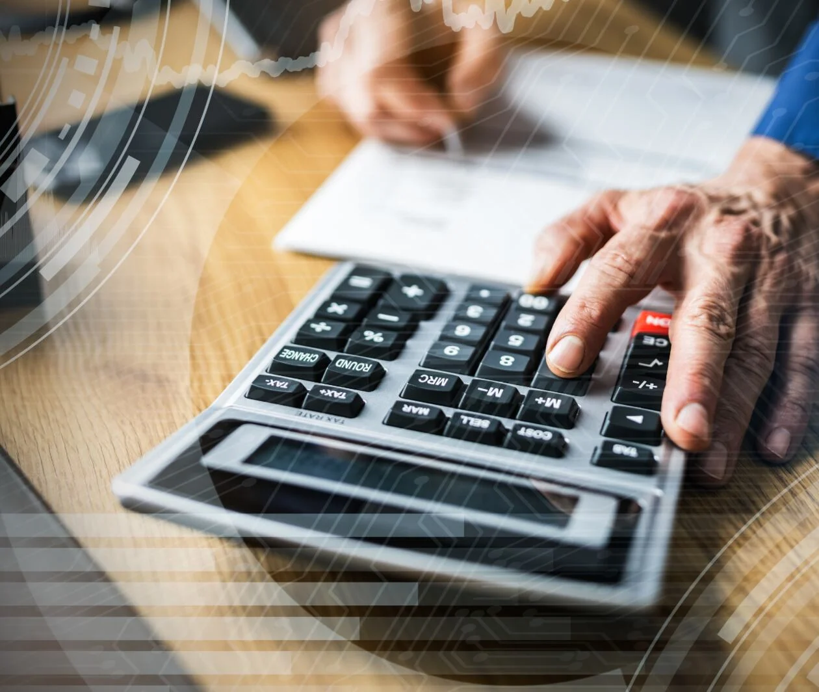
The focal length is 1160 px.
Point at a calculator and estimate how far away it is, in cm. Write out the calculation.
Position in the image: (437, 443)
Endpoints: (126, 471), (683, 463)
Apparent size = √((683 − 126)² + (471 − 463)²) = 557 px
Real size ≈ 15.9 cm
Distance = focal length × real size ÷ apparent size = 1160 × 15.9 ÷ 557 = 33.1 cm
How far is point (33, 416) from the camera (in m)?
0.379
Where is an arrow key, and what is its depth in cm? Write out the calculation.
Position in the image: (633, 425)
Endpoints: (605, 421), (662, 430)
Apparent size = √((662 − 605)² + (430 − 421)²) = 58 px
Real size ≈ 1.7 cm
Distance = focal length × real size ÷ apparent size = 1160 × 1.7 ÷ 58 = 34.0 cm
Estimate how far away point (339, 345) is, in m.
0.380
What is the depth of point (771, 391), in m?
0.355
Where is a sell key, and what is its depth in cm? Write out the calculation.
Position in the image: (475, 428)
Endpoints: (448, 424), (506, 434)
Apparent size = √((506 − 448)² + (434 − 424)²) = 59 px
Real size ≈ 1.7 cm
Distance = focal length × real size ÷ apparent size = 1160 × 1.7 ÷ 59 = 33.4 cm
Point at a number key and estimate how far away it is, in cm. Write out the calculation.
Position in the image: (506, 367)
Endpoints: (480, 365), (531, 369)
Apparent size = √((531 − 480)² + (369 − 365)²) = 51 px
Real size ≈ 1.6 cm
Distance = focal length × real size ÷ apparent size = 1160 × 1.6 ÷ 51 = 36.4 cm
